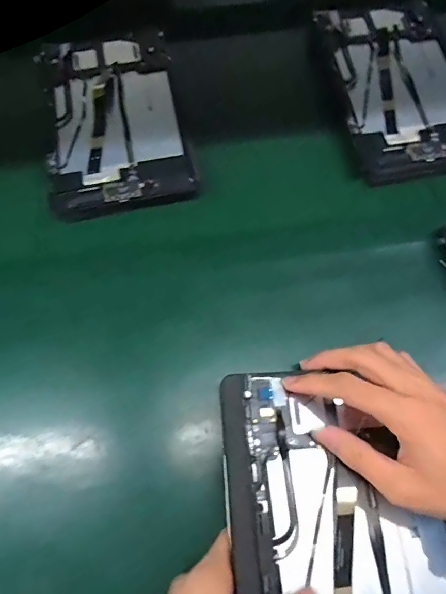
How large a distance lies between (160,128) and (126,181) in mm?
80

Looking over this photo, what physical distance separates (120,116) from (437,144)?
35.2 centimetres

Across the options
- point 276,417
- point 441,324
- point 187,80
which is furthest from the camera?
point 187,80

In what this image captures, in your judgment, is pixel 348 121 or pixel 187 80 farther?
pixel 187 80

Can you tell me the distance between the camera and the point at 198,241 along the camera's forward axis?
21.21 inches

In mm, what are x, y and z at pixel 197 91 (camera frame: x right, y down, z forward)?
(-32, -255, 507)

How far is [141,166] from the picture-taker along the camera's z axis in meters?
0.436

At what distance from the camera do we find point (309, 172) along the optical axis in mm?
480

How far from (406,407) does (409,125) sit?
326 mm

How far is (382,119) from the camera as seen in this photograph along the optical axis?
1.498 feet

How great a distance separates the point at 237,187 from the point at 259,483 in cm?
35.0

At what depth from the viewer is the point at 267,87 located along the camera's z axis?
0.492m

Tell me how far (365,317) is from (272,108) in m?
0.273

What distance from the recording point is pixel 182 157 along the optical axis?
1.436 ft

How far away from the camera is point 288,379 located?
13.11 inches

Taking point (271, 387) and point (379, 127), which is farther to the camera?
point (379, 127)

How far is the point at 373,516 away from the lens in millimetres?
307

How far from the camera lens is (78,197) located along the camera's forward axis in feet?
1.391

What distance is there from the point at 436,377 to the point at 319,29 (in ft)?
1.416

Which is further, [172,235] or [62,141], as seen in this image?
[172,235]

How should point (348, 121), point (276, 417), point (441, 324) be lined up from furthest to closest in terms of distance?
1. point (348, 121)
2. point (441, 324)
3. point (276, 417)

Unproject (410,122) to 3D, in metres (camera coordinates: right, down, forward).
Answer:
(0.209, -0.194, 0.456)

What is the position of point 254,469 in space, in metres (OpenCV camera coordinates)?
(0.024, 0.130, 0.309)
